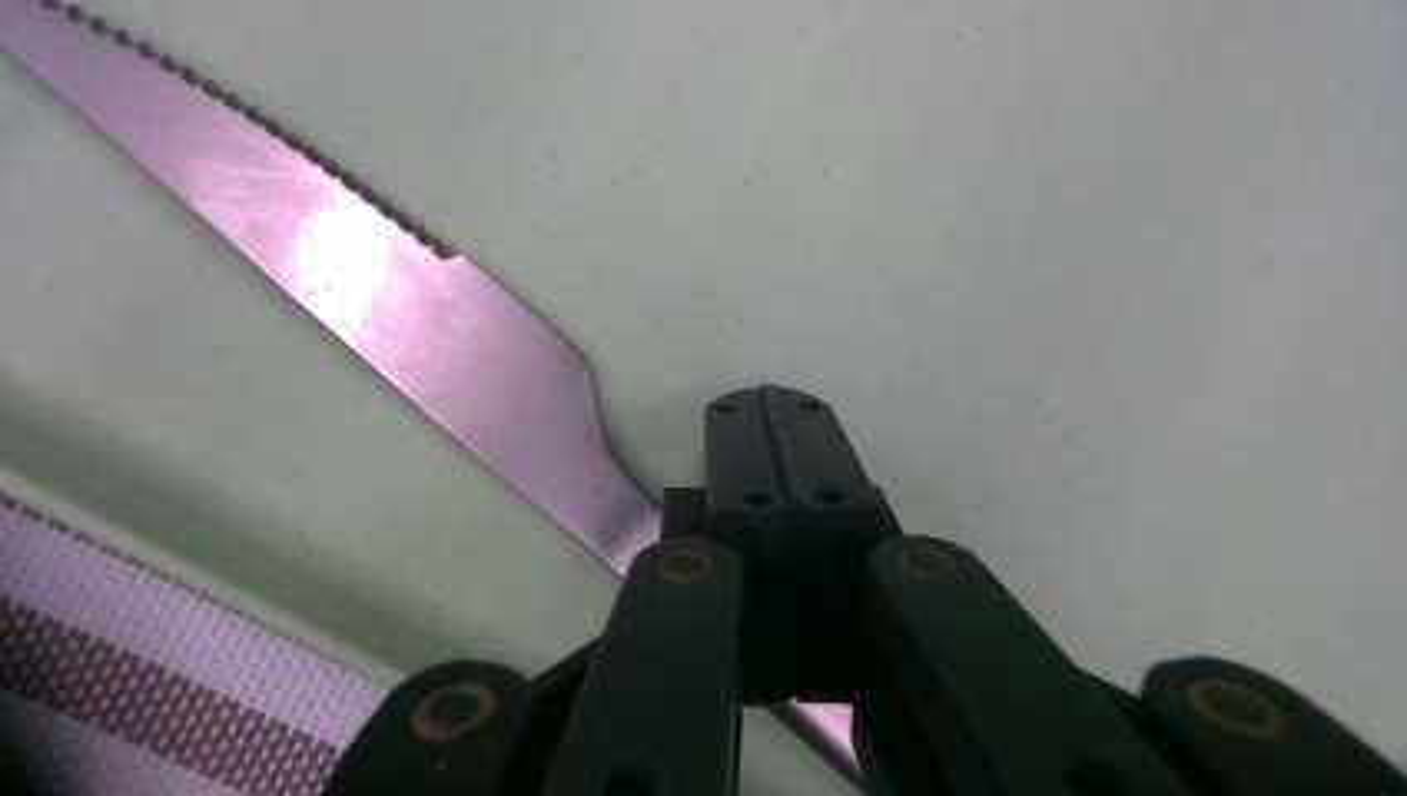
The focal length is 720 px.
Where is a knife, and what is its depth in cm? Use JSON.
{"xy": [423, 313], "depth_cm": 11.0}
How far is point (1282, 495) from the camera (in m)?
0.127
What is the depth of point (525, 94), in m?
0.112
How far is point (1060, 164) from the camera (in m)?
0.123
